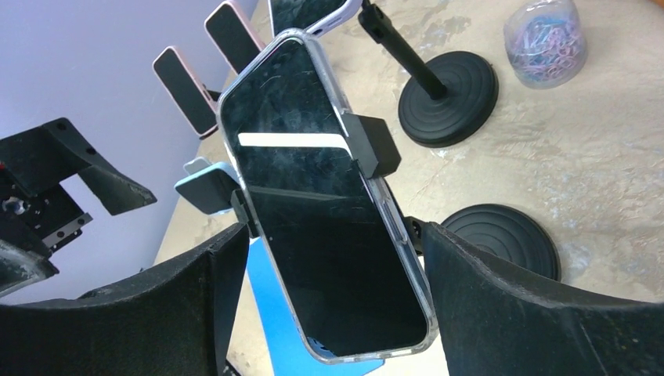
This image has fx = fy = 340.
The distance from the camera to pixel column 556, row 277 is 26 centimetres.
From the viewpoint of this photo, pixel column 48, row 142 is 30 centimetres away.
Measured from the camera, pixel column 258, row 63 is 16 centimetres away.
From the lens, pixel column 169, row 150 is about 77 centimetres away.
